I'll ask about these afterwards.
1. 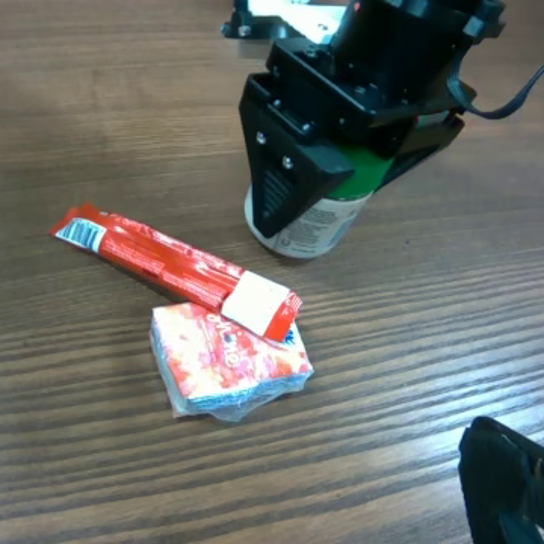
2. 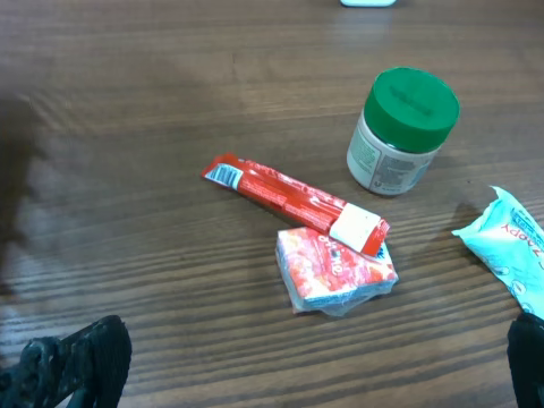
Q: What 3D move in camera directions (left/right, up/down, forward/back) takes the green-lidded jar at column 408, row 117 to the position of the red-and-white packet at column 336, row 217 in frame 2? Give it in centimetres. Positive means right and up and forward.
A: (-5, -7, +0)
